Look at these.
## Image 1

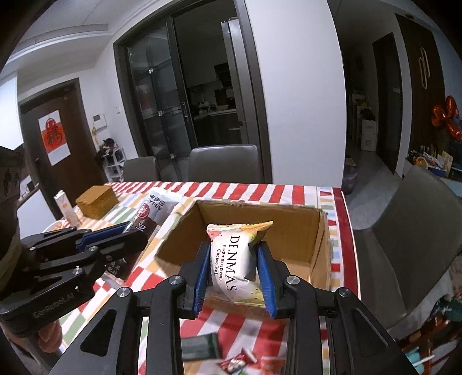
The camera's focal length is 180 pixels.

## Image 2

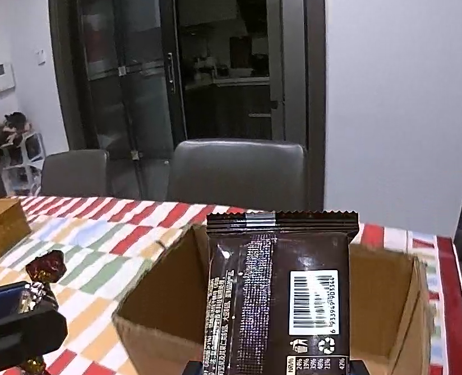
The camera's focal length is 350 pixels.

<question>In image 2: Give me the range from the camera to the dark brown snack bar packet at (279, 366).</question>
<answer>About 3.7 inches</answer>
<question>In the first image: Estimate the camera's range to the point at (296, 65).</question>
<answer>About 34.5 inches</answer>
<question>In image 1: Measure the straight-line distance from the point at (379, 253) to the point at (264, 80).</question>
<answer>About 47.6 inches</answer>
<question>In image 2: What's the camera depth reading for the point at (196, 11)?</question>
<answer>About 137.3 inches</answer>
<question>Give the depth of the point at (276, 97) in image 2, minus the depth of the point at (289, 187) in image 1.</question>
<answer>40.8 inches</answer>
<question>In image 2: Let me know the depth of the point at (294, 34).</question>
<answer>About 54.4 inches</answer>
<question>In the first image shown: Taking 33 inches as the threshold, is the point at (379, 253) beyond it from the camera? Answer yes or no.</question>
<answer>No</answer>
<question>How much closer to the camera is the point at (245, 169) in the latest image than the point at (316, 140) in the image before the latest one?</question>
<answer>12.4 inches</answer>
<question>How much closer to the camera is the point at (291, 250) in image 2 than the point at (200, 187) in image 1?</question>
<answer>22.5 inches</answer>
